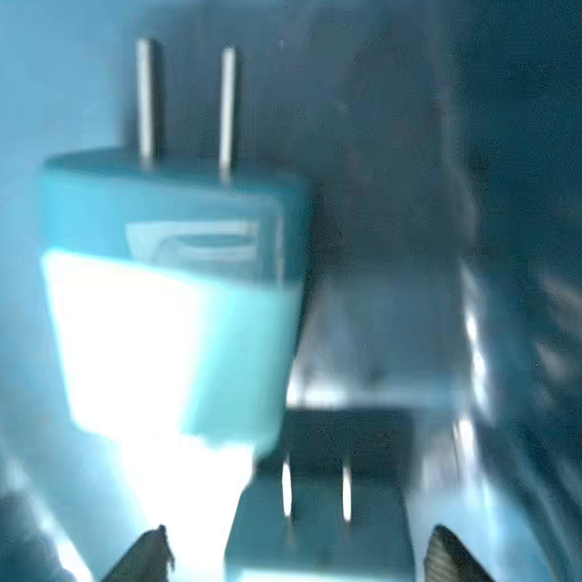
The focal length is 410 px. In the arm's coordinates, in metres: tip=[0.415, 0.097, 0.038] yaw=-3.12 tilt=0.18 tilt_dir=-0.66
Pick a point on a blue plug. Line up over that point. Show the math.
Blue plug: pixel (317, 572)
Where the gripper would land: (291, 545)
Offset right in the picture ≈ 0.007 m
Offset up in the picture ≈ 0.003 m
Picture right, in the arm's axes = (cos(yaw), sin(yaw)) = (cos(-3.12), sin(-3.12)) = (-1.000, -0.022)
Picture up, in the arm's axes = (-sin(yaw), cos(yaw)) = (0.022, -1.000)
Move = offset right × picture right + offset up × picture up = 0.007 × (-1.000, -0.022) + 0.003 × (0.022, -1.000) = (-0.007, -0.003) m
Goal = tip + move = (0.415, 0.097) + (-0.007, -0.003) = (0.408, 0.094) m
Length of the move = √((-0.007)² + (-0.003)²) = 0.008 m
Lined up to begin with (within 0.02 m)? 0.008 < 0.02, so yes
